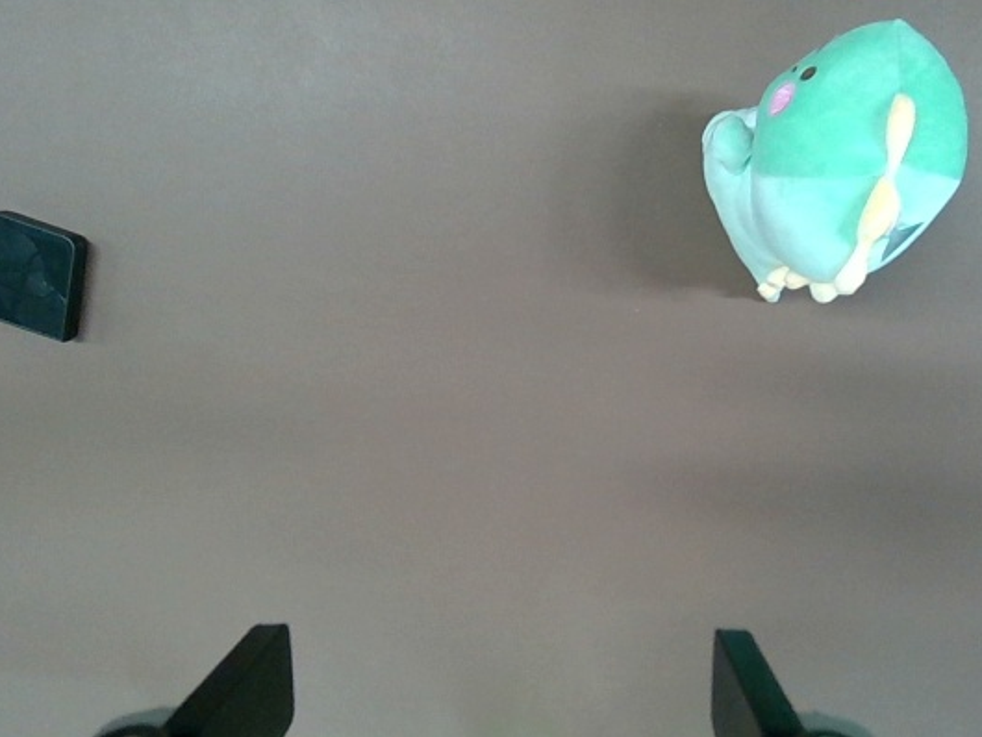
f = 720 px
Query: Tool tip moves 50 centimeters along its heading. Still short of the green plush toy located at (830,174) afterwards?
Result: No.
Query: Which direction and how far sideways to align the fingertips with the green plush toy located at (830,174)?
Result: Right: 14.5 centimeters.
